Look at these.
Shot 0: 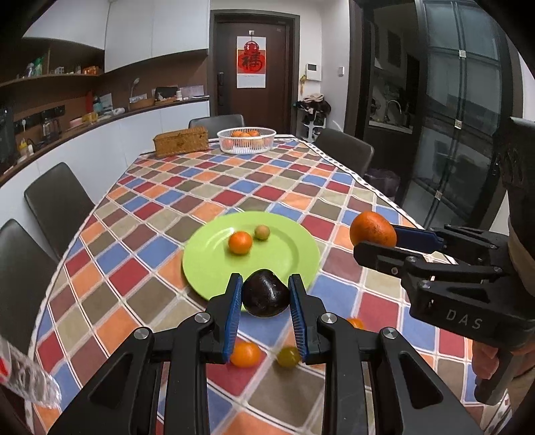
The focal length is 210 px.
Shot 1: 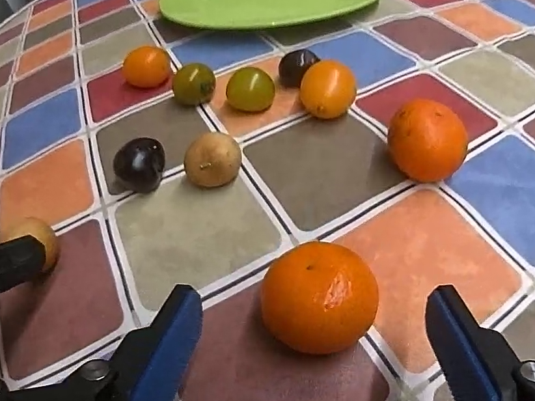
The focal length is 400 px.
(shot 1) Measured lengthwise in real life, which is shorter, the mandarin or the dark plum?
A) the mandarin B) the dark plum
B

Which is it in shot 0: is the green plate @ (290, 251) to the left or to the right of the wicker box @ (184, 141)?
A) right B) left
A

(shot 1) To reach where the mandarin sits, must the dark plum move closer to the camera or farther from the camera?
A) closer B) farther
A

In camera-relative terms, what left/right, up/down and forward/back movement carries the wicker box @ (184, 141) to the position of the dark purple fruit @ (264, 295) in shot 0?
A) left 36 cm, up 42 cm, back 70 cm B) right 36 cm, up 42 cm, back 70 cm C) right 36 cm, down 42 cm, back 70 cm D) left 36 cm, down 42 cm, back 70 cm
C

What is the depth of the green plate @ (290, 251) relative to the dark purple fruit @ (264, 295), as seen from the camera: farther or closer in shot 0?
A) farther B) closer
A

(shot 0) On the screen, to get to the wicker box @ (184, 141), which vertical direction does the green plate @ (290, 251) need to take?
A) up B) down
A

